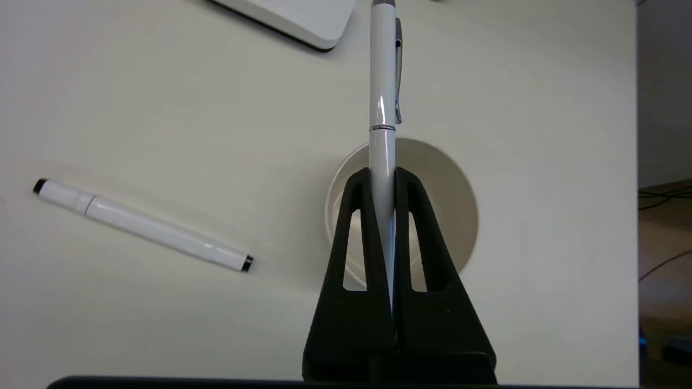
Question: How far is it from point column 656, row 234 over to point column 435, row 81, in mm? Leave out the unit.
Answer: 1242

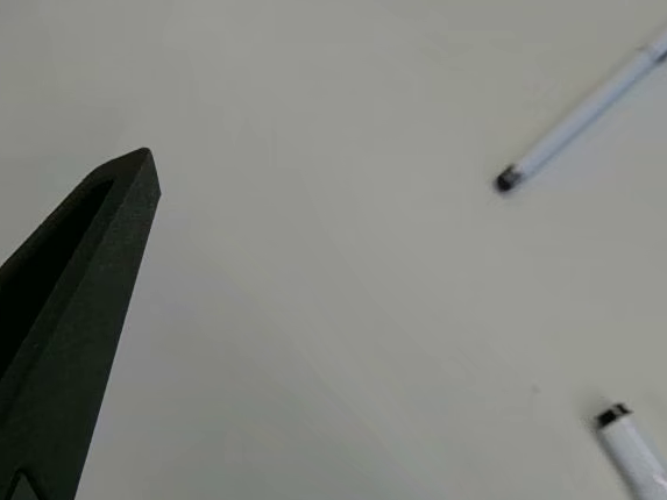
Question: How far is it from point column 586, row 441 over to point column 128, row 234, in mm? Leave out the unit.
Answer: 218

